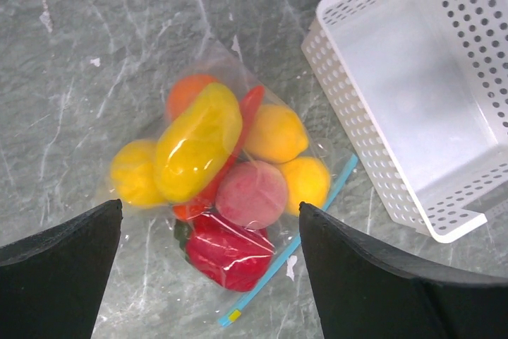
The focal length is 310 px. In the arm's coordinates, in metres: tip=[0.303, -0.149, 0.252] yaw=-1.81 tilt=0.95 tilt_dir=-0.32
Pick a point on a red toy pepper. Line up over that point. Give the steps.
Red toy pepper: at (230, 250)
Going straight down, the gripper lands at: (198, 196)
Gap right in the picture ≈ 0.034 m
Gap up in the picture ≈ -0.055 m
Picture right, in the arm's axes = (cos(yaw), sin(yaw)) = (cos(-1.81), sin(-1.81)) = (-0.237, -0.972)
Picture up, in the arm's axes = (-sin(yaw), cos(yaw)) = (0.972, -0.237)
Move = gap right × picture right + gap up × picture up = 0.034 × (-0.237, -0.972) + (-0.055) × (0.972, -0.237) = (-0.062, -0.020) m
New position = tip + move = (0.303, -0.149) + (-0.062, -0.020) = (0.241, -0.169) m
Distance to move = √((-0.062)² + (-0.020)²) = 0.065 m
Already lined up (within 0.02 m)? 0.065 ≥ 0.02, so no
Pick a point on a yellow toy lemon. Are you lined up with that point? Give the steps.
Yellow toy lemon: at (278, 138)
Going straight down, the gripper lands at: (198, 196)
Gap right in the picture ≈ 0.086 m
Gap up in the picture ≈ 0.064 m
Picture right, in the arm's axes = (cos(yaw), sin(yaw)) = (cos(-1.81), sin(-1.81)) = (-0.237, -0.972)
Picture up, in the arm's axes = (-sin(yaw), cos(yaw)) = (0.972, -0.237)
Move = gap right × picture right + gap up × picture up = 0.086 × (-0.237, -0.972) + 0.064 × (0.972, -0.237) = (0.042, -0.099) m
New position = tip + move = (0.303, -0.149) + (0.042, -0.099) = (0.345, -0.248) m
Distance to move = √(0.042² + (-0.099)²) = 0.108 m
Lined up (within 0.02 m)? 0.108 ≥ 0.02, so no
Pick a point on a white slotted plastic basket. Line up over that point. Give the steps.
White slotted plastic basket: at (415, 60)
Going straight down, the gripper lands at: (198, 196)
Gap right in the picture ≈ 0.295 m
Gap up in the picture ≈ 0.186 m
Picture right, in the arm's axes = (cos(yaw), sin(yaw)) = (cos(-1.81), sin(-1.81)) = (-0.237, -0.972)
Picture up, in the arm's axes = (-sin(yaw), cos(yaw)) = (0.972, -0.237)
Move = gap right × picture right + gap up × picture up = 0.295 × (-0.237, -0.972) + 0.186 × (0.972, -0.237) = (0.111, -0.331) m
New position = tip + move = (0.303, -0.149) + (0.111, -0.331) = (0.414, -0.480) m
Distance to move = √(0.111² + (-0.331)²) = 0.349 m
Already lined up (within 0.02 m)? 0.349 ≥ 0.02, so no
